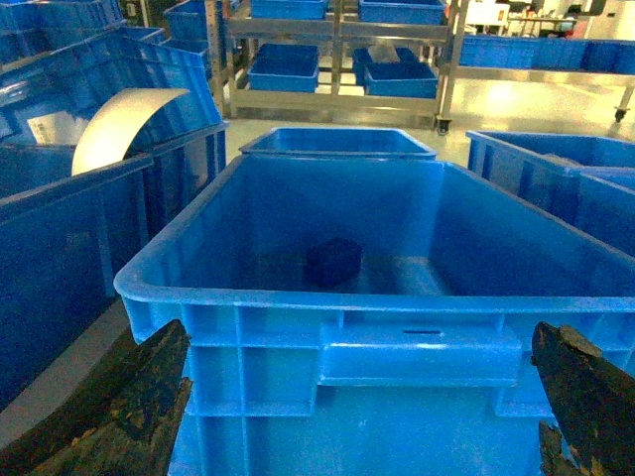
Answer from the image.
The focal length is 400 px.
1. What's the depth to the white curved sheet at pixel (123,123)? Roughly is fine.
0.52 m
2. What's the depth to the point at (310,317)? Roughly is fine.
0.20 m
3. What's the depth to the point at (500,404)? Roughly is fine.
0.23 m
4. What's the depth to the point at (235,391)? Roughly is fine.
0.22 m
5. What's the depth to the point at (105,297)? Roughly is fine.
0.48 m
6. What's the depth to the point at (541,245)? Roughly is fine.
0.35 m
